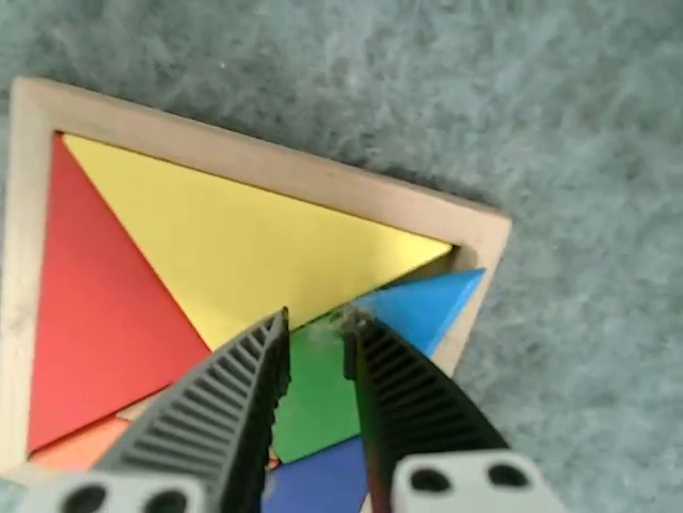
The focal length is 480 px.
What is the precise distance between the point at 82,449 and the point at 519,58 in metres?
0.16

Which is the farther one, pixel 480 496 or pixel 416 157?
pixel 416 157

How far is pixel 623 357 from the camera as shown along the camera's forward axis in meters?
0.14

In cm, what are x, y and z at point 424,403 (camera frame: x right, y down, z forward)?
(1.6, 2.8, 9.3)

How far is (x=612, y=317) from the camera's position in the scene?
13.8cm

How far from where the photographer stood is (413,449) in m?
0.08

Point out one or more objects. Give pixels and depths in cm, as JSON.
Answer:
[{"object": "light blue triangle", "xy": [427, 305], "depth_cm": 11.8}, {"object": "large red triangle", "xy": [97, 322], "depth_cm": 13.2}, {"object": "large yellow triangle", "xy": [247, 246], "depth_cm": 12.4}, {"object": "square wooden tray", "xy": [268, 160], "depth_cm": 11.6}]

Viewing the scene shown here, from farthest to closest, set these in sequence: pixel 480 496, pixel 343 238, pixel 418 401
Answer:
1. pixel 343 238
2. pixel 418 401
3. pixel 480 496

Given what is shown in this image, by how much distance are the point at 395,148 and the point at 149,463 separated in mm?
90

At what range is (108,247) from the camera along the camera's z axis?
0.411ft

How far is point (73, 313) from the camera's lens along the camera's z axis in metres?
0.13

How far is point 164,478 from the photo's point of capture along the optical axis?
72mm

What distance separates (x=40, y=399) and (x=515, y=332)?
139 mm

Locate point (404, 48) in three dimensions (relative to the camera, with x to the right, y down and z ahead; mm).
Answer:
(16, -52, 119)

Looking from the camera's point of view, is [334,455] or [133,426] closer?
[133,426]

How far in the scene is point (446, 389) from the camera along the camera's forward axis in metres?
0.10

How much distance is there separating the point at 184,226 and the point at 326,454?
7.8 cm

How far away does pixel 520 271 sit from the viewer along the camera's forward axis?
0.14m
